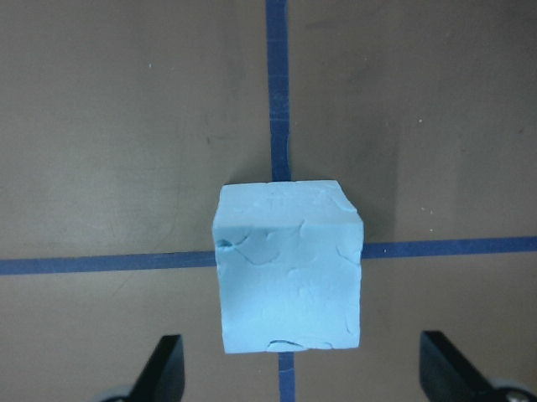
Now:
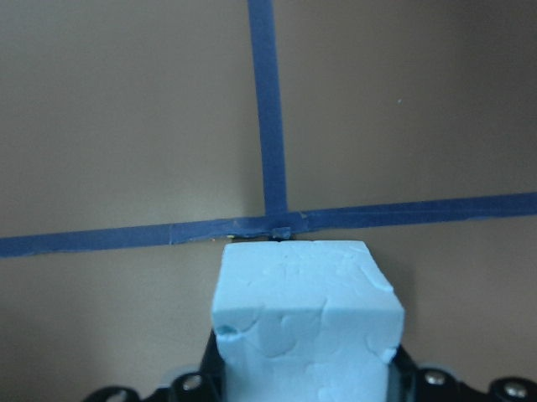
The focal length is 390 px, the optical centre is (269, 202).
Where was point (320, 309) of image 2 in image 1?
moved
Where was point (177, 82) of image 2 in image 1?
out of view
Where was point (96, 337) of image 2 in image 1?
out of view
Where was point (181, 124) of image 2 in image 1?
out of view
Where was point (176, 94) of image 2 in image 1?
out of view
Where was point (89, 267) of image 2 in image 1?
out of view
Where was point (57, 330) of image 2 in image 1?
out of view
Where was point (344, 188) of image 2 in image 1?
out of view
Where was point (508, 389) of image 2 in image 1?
on the gripper
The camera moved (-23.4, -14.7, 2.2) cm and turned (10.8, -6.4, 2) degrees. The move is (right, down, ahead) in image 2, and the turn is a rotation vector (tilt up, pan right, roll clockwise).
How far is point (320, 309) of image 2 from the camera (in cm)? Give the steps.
In image 1: it moved, so can't triangulate
Depth ≈ 11.3 cm
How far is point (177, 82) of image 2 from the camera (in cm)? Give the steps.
In image 1: out of view, so can't triangulate
Depth ≈ 16.1 cm
